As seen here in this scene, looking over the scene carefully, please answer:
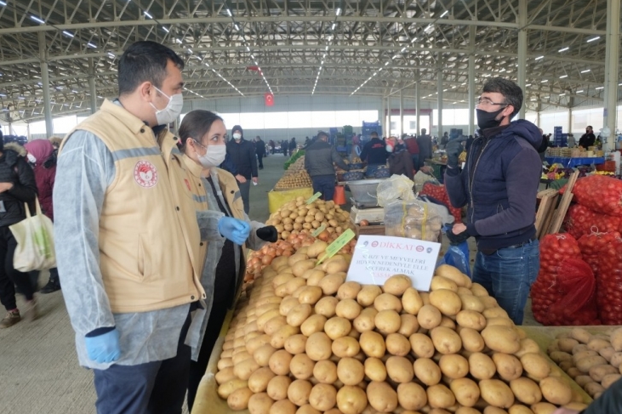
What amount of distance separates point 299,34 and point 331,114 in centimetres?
2064

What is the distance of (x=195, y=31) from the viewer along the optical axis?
22.1 metres

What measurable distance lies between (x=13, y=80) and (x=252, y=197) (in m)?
22.6

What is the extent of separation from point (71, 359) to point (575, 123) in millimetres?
44503

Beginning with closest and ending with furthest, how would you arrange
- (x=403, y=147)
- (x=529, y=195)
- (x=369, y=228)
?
(x=529, y=195)
(x=369, y=228)
(x=403, y=147)

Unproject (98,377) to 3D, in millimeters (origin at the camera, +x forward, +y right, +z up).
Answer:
(1617, -780, -627)

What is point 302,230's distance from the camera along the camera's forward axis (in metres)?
4.10

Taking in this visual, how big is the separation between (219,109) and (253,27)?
1985 centimetres

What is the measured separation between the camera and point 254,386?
5.32 ft

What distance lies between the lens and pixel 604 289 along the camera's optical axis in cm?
342

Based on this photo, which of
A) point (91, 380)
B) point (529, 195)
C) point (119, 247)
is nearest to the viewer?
point (119, 247)

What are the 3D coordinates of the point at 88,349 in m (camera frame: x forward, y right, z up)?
(1.44, -0.72, -0.47)

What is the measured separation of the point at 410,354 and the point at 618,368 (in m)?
0.94

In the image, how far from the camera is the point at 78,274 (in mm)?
1422

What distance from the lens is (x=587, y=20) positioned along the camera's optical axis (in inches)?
774

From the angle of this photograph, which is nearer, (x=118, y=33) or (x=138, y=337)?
(x=138, y=337)

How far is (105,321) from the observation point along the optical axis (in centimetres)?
144

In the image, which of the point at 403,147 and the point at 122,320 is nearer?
the point at 122,320

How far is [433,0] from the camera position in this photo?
17.0 m

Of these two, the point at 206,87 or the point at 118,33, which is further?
the point at 206,87

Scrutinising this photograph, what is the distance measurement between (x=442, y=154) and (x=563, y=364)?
15016mm

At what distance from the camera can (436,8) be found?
64.4 ft

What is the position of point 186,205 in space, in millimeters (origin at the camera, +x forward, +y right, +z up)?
(1731, -488, 7)
